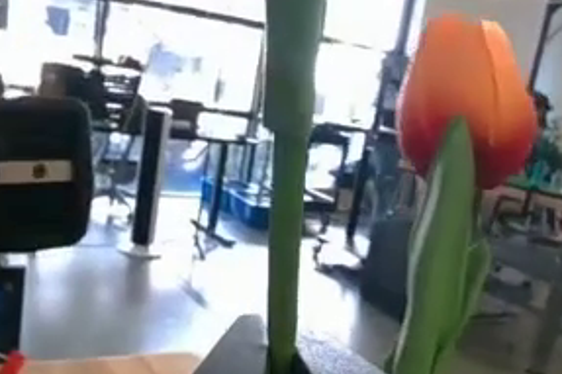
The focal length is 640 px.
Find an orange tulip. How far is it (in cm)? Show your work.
Pixel: (468, 85)
Endpoints: (403, 86), (535, 116)
Size in the image = √((535 − 403)² + (116 − 86)²) = 135 px
Actual size ≈ 3.0 cm
Distance = focal length × actual size / size in the image = 640 × 3.0 / 135 = 14.2 cm
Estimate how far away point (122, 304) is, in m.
2.952
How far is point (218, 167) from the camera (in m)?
4.315
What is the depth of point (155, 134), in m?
3.490
